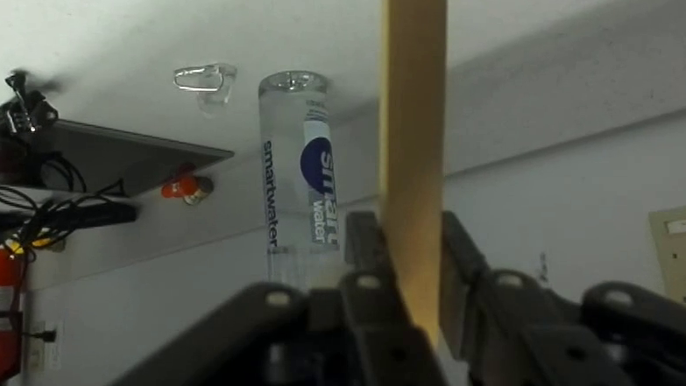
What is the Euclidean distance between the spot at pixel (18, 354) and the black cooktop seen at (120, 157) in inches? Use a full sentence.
The real-world distance between the spot at pixel (18, 354) and the black cooktop seen at (120, 157) is approximately 33.0 in.
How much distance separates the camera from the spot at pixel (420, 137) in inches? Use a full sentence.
The camera sees the spot at pixel (420, 137) at a depth of 5.8 in.
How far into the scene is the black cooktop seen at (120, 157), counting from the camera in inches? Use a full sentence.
In this image, the depth of the black cooktop seen at (120, 157) is roughly 35.7 in.
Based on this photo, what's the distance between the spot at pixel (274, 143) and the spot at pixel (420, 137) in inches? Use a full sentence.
Taking depth into account, the spot at pixel (274, 143) and the spot at pixel (420, 137) are 20.4 in apart.
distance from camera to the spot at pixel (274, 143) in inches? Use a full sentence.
The range from the camera to the spot at pixel (274, 143) is 25.9 in.
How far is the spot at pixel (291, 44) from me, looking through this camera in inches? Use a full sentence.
Relative to the camera, the spot at pixel (291, 44) sits at a depth of 24.3 in.
